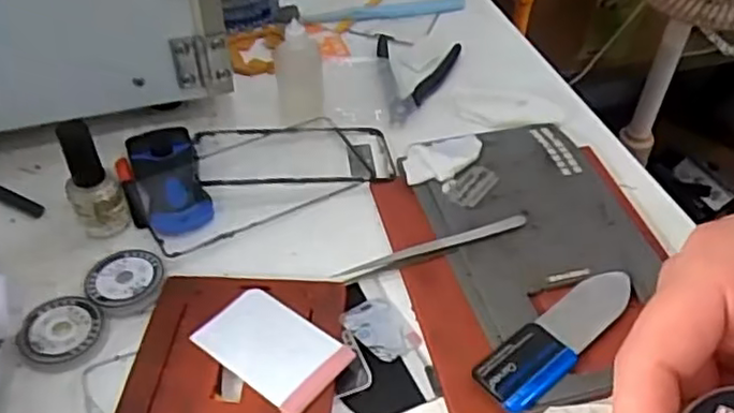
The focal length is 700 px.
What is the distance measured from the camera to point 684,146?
1419mm

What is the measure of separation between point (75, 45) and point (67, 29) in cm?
1.2

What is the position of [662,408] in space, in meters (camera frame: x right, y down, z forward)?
(0.080, 0.054, 0.186)

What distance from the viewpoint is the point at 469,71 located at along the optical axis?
583mm

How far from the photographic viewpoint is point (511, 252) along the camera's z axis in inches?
17.42

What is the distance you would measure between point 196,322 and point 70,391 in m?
0.074

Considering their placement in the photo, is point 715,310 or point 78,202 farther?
point 78,202

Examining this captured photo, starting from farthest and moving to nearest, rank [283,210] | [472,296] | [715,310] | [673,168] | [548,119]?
[673,168] → [548,119] → [283,210] → [472,296] → [715,310]

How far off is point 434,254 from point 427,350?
66 mm

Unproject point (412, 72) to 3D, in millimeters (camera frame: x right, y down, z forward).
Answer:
(39, -114, 598)

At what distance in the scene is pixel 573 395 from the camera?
1.218 feet

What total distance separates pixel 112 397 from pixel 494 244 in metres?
0.240

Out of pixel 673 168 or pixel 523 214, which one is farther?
pixel 673 168

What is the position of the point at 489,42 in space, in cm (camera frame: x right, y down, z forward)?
(11.2, -15.0, 64.1)

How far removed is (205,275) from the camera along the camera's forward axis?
43.6 centimetres

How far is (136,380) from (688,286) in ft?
0.941

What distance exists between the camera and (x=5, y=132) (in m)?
0.505

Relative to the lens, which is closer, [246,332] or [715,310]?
[715,310]

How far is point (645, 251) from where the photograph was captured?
435 millimetres

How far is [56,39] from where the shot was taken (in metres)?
0.477

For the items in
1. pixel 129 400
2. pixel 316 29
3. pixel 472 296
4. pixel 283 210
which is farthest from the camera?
pixel 316 29

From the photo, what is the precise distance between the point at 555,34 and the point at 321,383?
716 millimetres

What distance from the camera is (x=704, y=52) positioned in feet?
3.375
